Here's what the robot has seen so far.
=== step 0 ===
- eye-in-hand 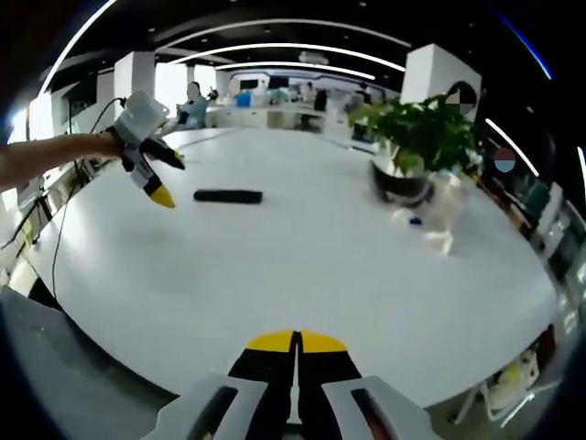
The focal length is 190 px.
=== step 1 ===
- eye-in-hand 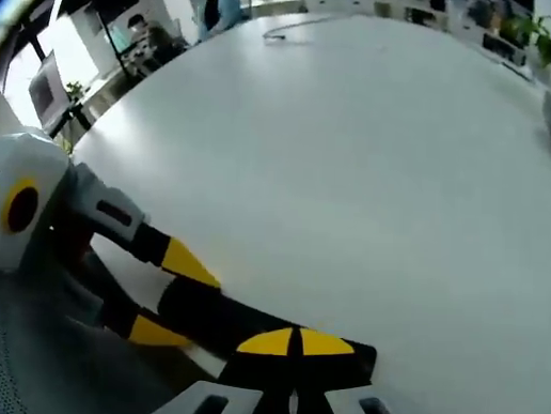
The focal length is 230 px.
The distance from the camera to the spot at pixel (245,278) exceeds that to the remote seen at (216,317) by 0.9 inches.
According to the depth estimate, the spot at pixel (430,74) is 11.0 inches from the camera.
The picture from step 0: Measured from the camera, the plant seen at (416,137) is 14.0 inches away.
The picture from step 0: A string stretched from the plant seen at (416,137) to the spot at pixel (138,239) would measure 25.0 inches.
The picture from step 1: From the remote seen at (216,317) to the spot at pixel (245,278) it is 1.4 inches.
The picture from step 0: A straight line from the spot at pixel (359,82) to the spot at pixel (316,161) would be 221.0 inches long.
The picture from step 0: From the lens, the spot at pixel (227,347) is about 6.8 inches away.
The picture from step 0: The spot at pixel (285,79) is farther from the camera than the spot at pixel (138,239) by 146.0 inches.
